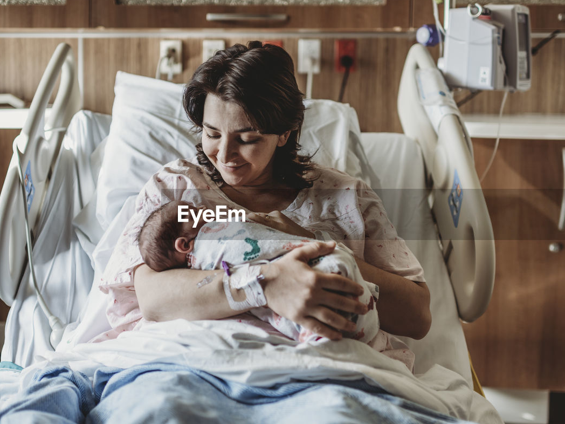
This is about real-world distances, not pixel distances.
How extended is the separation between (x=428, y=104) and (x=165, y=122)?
29.7 inches

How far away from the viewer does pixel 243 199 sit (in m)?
1.23

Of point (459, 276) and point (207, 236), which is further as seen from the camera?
point (459, 276)

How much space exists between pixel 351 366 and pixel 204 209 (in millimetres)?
394

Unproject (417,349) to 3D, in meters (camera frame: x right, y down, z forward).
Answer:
(0.31, 0.32, 1.29)

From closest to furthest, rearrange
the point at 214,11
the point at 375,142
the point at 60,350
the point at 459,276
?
the point at 60,350 < the point at 459,276 < the point at 375,142 < the point at 214,11

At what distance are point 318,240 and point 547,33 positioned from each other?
162cm

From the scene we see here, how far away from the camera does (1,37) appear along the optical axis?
2167mm

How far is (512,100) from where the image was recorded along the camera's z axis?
2223mm

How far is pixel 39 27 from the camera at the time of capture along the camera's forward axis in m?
2.10

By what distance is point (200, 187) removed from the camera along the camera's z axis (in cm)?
120

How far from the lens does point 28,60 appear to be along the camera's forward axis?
2184 mm

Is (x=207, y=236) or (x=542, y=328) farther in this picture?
(x=542, y=328)

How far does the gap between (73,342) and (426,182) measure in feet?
3.46

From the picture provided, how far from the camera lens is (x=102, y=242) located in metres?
1.37

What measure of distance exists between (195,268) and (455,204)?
0.73 m

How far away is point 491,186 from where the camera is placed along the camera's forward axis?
1.98m

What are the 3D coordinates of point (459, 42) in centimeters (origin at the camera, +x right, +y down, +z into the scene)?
(53, -51, 170)

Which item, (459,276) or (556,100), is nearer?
(459,276)

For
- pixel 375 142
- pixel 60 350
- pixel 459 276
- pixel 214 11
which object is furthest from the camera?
pixel 214 11

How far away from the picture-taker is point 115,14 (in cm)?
209

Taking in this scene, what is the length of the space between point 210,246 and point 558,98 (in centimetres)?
181

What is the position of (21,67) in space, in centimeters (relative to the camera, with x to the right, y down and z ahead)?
(-104, -58, 219)
